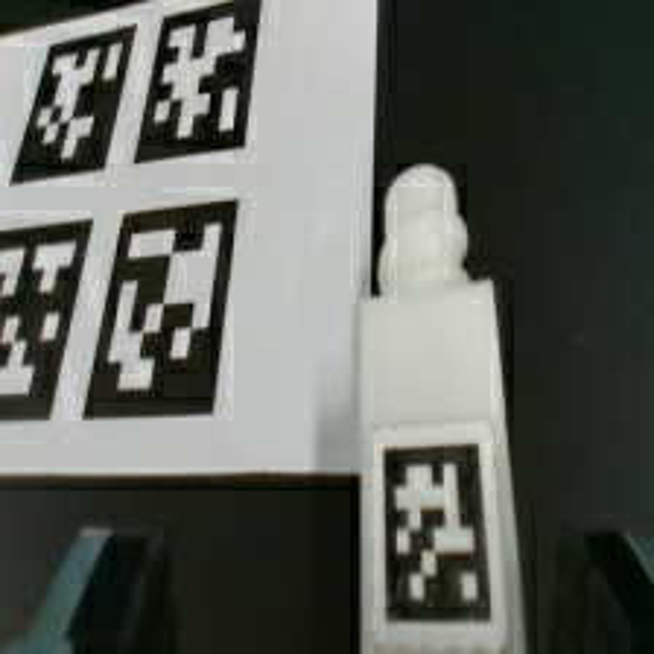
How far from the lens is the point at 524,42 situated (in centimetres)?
15.5

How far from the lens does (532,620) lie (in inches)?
4.28

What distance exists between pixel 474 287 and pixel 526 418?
0.033 meters

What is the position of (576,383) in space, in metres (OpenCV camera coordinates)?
(0.064, 0.009, 0.121)

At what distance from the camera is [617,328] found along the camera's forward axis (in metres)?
0.122

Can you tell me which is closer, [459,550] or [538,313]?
[459,550]

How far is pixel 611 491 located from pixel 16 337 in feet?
0.622

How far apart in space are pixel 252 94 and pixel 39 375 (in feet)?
0.305

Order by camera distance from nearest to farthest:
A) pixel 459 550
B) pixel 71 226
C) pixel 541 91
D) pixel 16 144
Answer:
pixel 459 550
pixel 541 91
pixel 71 226
pixel 16 144

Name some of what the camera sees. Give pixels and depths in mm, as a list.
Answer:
- marker board [176, 235]: 163 mm

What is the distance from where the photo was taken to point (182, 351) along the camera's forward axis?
0.489ft

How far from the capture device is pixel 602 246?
0.129 m

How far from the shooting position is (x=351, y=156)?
157 mm

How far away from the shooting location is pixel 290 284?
0.485 feet

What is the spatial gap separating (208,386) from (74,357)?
5.1cm

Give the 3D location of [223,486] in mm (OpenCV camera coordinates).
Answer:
(-32, 27, 134)

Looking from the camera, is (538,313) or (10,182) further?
(10,182)

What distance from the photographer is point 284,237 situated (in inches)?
6.04
